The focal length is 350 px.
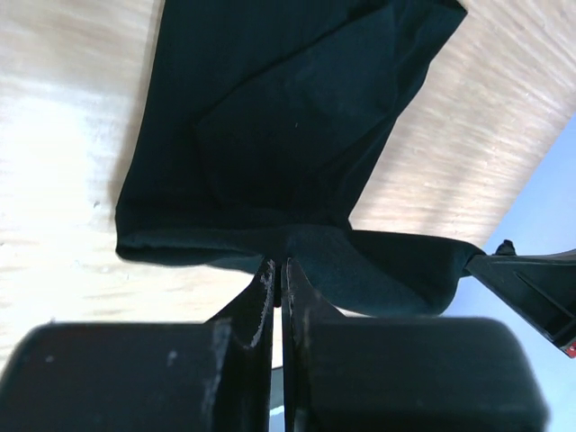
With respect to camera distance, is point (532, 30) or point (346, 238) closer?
point (346, 238)

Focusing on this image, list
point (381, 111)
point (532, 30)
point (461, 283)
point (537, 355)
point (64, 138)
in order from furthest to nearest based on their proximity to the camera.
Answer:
point (461, 283) > point (537, 355) > point (532, 30) > point (381, 111) > point (64, 138)

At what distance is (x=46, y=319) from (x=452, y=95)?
0.478 m

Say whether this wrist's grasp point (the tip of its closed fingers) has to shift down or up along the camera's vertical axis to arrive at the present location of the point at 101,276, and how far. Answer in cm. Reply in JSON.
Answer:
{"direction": "down", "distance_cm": 3.3}

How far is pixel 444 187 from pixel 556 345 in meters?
0.292

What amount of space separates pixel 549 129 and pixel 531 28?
0.745ft

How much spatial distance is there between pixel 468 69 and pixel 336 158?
199 mm

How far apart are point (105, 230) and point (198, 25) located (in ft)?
0.569

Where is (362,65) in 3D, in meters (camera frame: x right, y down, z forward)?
(0.065, -0.136, 0.313)

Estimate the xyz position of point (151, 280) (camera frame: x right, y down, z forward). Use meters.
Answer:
(-0.131, 0.060, 0.337)

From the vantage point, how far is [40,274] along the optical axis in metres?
0.278

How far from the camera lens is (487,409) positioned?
3.0cm

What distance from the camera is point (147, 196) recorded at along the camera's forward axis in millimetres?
280

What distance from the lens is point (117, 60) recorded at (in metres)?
0.228

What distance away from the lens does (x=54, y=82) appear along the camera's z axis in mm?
218

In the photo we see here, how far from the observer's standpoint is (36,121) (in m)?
0.224

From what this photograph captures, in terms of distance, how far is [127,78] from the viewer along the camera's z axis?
0.237m

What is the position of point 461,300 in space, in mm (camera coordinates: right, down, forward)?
(385, 184, 784)

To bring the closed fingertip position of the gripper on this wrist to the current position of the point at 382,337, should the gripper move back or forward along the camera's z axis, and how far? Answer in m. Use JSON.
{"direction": "back", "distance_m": 0.116}

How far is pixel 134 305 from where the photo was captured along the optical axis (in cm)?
34.3

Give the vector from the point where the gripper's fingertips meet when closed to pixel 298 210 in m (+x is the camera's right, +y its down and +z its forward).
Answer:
(0.013, -0.026, 0.201)

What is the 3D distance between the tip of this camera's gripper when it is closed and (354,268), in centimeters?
11.5

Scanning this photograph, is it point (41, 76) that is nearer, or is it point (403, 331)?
point (403, 331)

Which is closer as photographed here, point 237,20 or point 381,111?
point 237,20

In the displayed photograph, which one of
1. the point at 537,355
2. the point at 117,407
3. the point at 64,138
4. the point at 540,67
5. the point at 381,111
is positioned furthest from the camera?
the point at 537,355

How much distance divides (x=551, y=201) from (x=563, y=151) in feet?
0.297

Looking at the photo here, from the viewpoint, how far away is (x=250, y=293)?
9.9 cm
